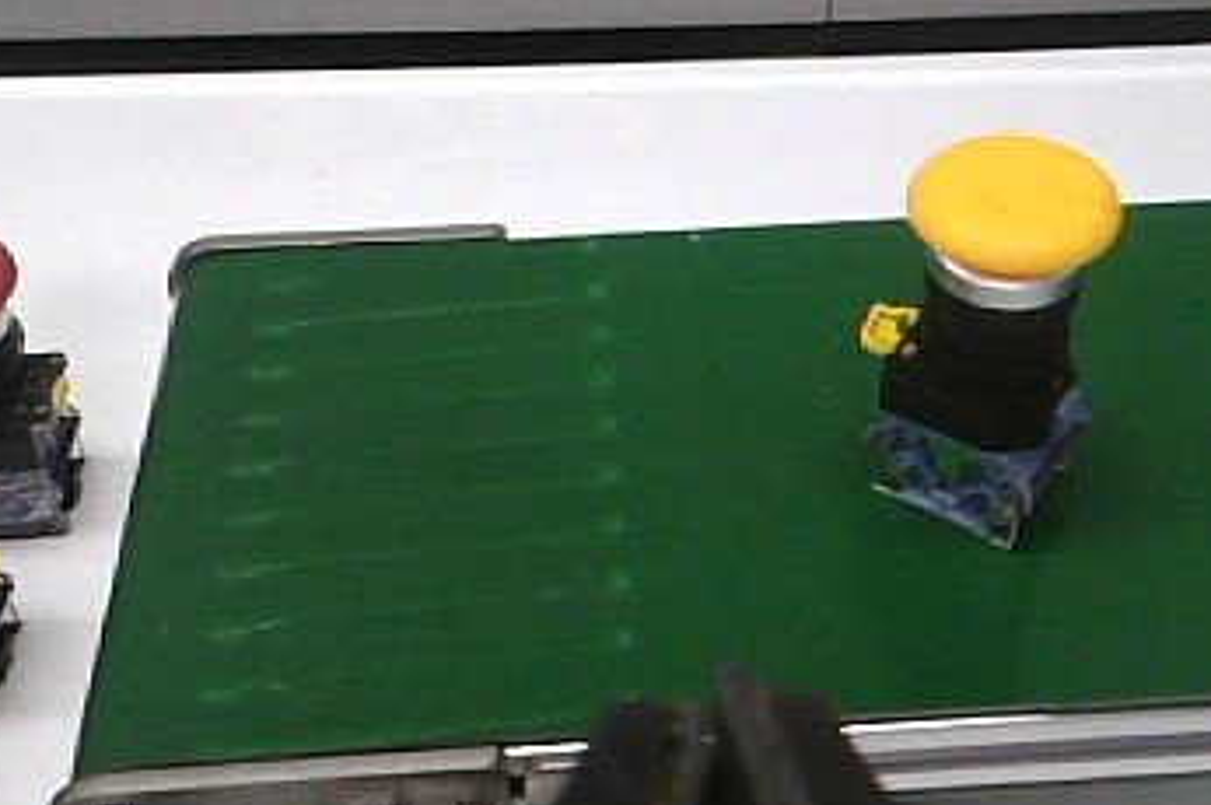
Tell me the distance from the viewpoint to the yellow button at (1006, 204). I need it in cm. 30
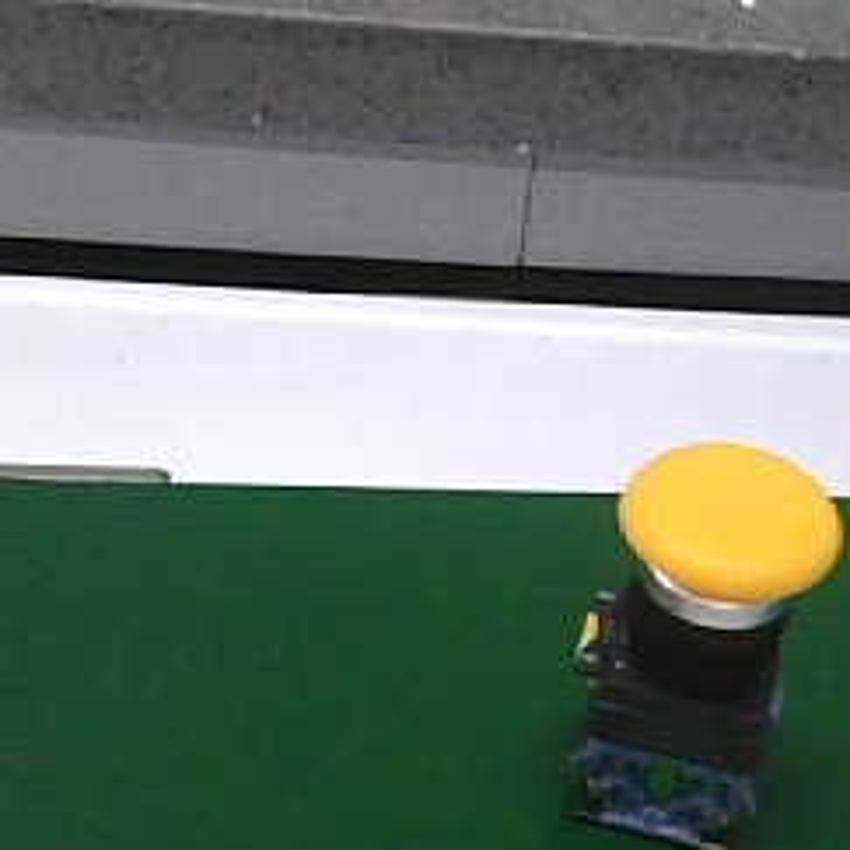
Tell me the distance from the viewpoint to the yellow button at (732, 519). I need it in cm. 29
